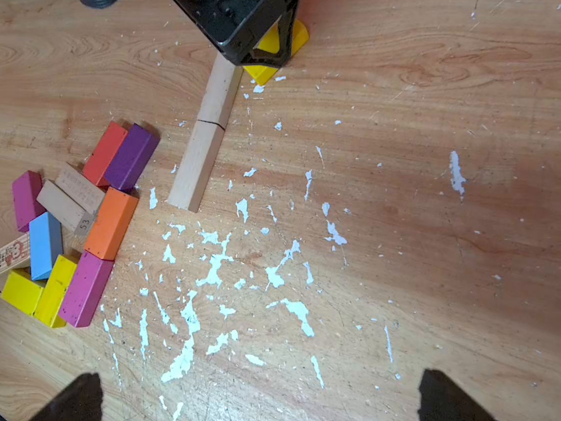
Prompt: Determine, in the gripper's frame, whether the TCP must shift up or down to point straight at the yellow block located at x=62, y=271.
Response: Down.

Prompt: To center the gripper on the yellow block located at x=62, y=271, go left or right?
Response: Left.

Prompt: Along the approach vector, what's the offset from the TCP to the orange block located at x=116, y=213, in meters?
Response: Roughly 0.217 m.

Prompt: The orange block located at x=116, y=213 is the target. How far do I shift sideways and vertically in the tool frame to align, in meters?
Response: Left 0.140 m, then down 0.067 m.

